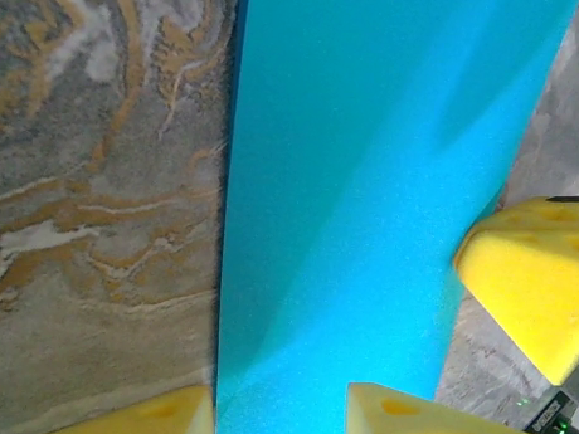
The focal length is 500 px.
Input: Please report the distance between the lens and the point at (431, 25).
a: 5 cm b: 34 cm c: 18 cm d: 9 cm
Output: d
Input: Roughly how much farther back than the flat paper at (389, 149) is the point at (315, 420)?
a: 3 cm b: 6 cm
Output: a
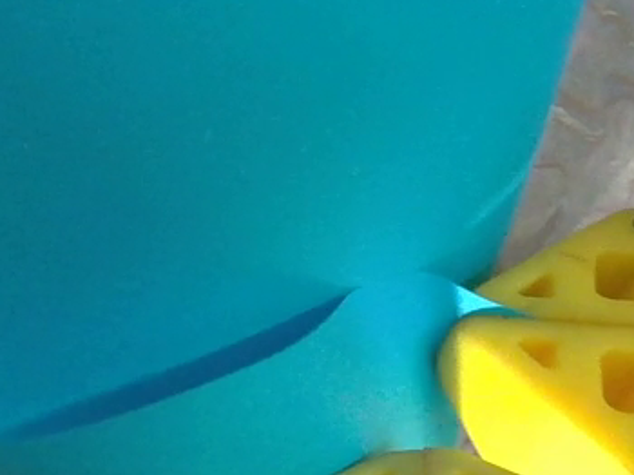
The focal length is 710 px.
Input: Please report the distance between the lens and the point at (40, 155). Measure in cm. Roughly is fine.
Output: 6 cm
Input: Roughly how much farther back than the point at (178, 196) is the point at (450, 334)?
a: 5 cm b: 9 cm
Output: a
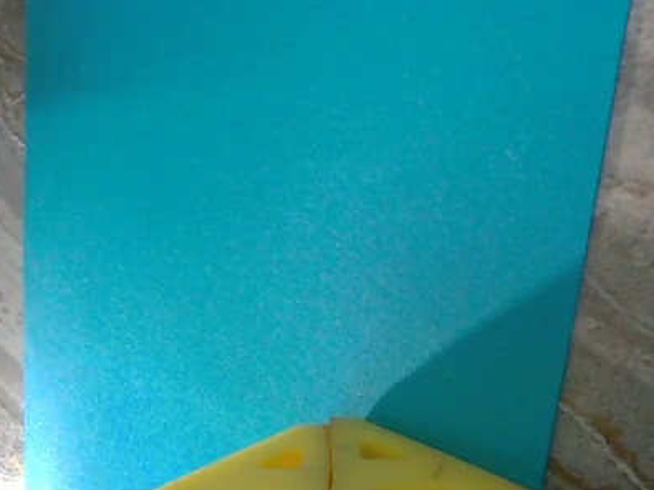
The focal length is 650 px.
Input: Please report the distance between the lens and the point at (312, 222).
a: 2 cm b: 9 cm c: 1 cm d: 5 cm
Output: b
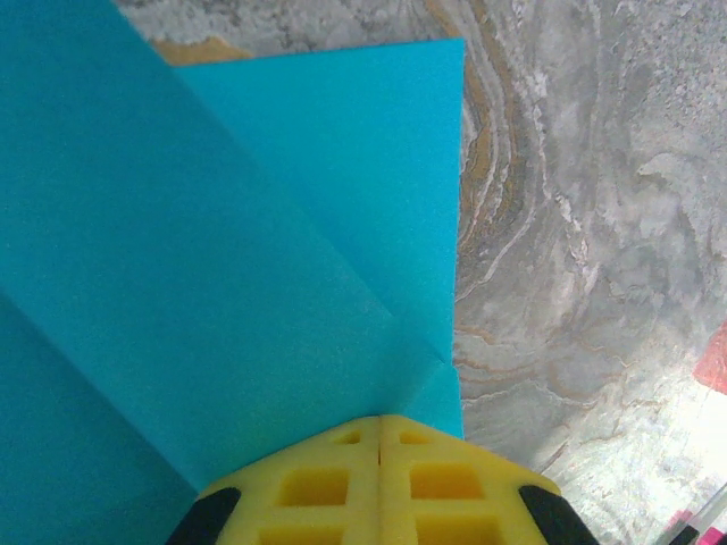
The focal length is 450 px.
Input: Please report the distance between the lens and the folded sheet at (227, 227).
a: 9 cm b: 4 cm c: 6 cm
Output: c
